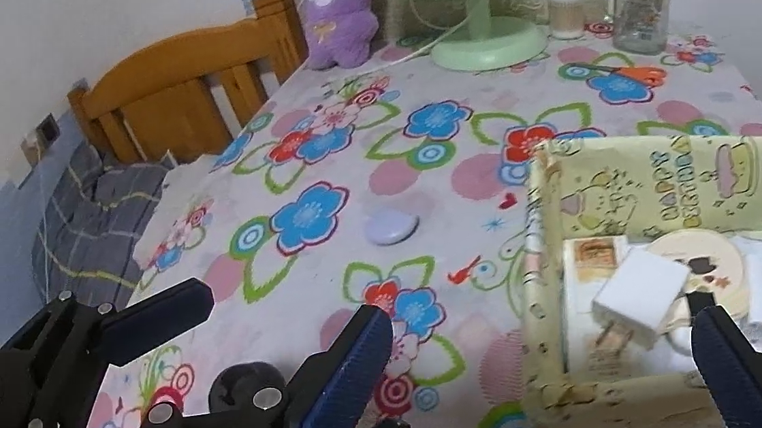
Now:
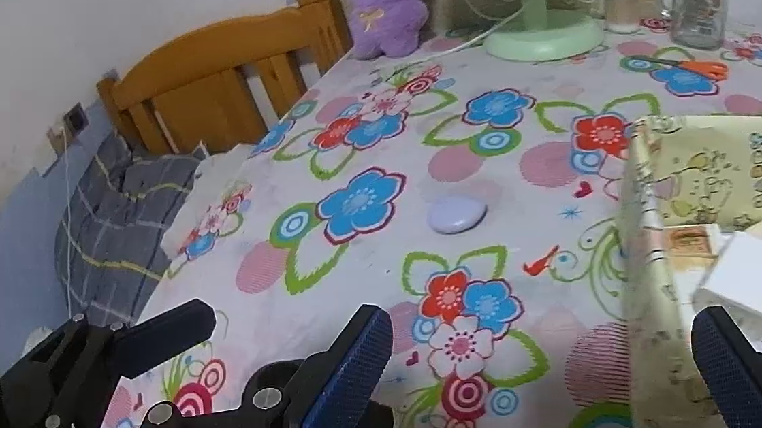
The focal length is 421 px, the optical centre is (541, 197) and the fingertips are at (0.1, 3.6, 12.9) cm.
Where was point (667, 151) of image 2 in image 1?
[568, 171]
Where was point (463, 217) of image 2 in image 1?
[397, 229]
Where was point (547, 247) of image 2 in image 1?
[470, 257]
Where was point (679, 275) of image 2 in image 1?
[580, 287]
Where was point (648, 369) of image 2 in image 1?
[526, 376]
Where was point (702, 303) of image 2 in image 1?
[597, 313]
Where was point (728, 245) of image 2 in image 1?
[625, 259]
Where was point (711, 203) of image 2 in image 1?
[618, 217]
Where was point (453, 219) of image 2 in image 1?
[388, 231]
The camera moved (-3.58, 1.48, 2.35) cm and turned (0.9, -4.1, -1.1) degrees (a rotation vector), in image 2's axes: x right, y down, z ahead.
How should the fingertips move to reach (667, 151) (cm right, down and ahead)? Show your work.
Same point in image 1: (568, 171)
Lens distortion: too large to triangulate
Estimated depth ~ 22.7 cm
Right of the camera ~ 7.1 cm
Down from the camera ~ -2.6 cm
Offset = (right, down, depth) - fingertips = (7.1, -2.6, 22.7) - (0.1, 3.6, 12.9) = (7.0, -6.2, 9.8) cm
Between the fingers? no
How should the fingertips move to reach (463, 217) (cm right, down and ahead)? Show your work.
Same point in image 1: (397, 229)
Lens distortion: too large to triangulate
Estimated depth ~ 30.8 cm
Right of the camera = (x - centre x) * depth / focal length = (463 - 541) * 30.8 / 421 = -5.7 cm
Down from the camera = (y - centre y) * depth / focal length = (217 - 197) * 30.8 / 421 = 1.5 cm
Offset = (right, down, depth) - fingertips = (-5.7, 1.5, 30.8) - (0.1, 3.6, 12.9) = (-5.8, -2.1, 17.9) cm
Between the fingers? no
